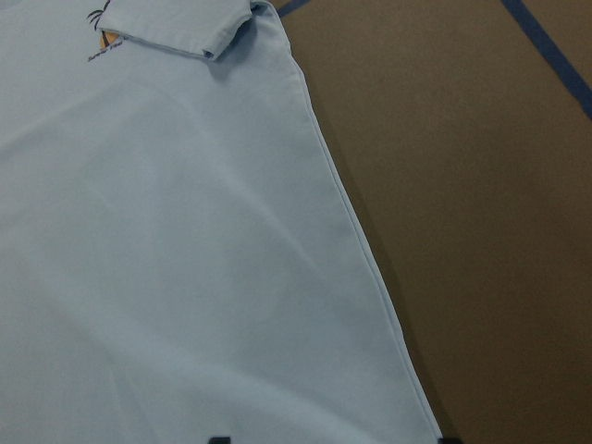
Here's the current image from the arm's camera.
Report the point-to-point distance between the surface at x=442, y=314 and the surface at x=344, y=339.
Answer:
57 millimetres
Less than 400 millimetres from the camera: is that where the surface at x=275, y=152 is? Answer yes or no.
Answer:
Yes
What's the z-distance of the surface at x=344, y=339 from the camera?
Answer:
250 millimetres
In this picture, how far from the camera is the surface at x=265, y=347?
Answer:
265 millimetres
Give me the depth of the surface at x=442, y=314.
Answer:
238 millimetres
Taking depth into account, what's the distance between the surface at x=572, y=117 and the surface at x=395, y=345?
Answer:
165 millimetres
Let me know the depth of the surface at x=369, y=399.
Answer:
236 millimetres
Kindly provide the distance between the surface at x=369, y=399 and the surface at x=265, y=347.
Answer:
69 millimetres
